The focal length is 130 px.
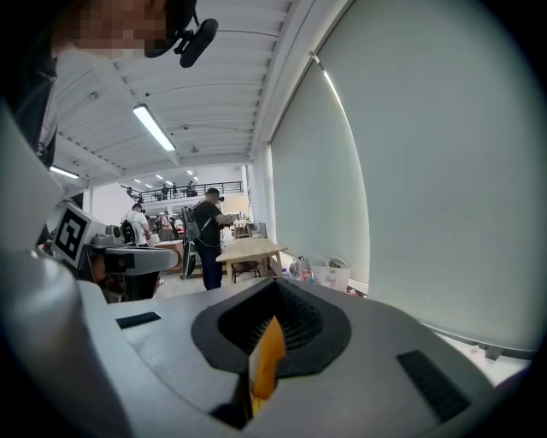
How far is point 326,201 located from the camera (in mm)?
1077

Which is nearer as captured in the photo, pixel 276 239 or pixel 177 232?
pixel 276 239

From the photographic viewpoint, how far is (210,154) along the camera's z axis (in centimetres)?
304.4

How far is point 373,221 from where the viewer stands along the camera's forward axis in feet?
2.084

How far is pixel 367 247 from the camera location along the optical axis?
734 millimetres

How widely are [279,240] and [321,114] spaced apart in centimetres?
194.9

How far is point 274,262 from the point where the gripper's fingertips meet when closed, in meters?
2.269

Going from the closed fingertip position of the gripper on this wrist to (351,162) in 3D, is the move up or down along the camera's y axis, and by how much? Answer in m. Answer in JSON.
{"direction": "up", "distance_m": 0.409}

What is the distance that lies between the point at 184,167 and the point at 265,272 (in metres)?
3.316

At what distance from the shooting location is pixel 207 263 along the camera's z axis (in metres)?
1.482

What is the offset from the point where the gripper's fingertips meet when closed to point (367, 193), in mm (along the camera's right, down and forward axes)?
(553, -180, 549)

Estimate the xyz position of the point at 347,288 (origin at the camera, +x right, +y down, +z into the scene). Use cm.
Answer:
(61.0, 61.4, 91.5)

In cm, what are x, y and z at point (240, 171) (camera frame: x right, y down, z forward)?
(-126.0, -163.1, 458.4)

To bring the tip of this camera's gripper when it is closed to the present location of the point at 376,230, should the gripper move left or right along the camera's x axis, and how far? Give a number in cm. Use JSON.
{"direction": "right", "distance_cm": 58.6}

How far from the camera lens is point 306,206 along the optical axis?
4.541 feet

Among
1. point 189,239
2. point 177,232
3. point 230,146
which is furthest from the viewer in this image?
point 177,232

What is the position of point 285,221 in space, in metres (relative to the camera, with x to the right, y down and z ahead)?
(0.174, 0.100, 1.966)

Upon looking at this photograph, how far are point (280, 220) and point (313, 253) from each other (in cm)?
91.8

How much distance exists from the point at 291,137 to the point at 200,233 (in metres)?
1.684

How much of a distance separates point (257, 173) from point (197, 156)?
179.1cm

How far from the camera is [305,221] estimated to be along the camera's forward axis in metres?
1.437

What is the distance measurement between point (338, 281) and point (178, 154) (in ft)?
13.020

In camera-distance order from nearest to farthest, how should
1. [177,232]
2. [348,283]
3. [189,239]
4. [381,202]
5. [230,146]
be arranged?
1. [381,202]
2. [348,283]
3. [189,239]
4. [230,146]
5. [177,232]

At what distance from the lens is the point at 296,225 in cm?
166.6

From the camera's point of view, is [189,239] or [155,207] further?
[155,207]

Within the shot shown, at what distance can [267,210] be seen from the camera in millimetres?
2340

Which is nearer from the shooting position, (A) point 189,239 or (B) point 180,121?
(A) point 189,239
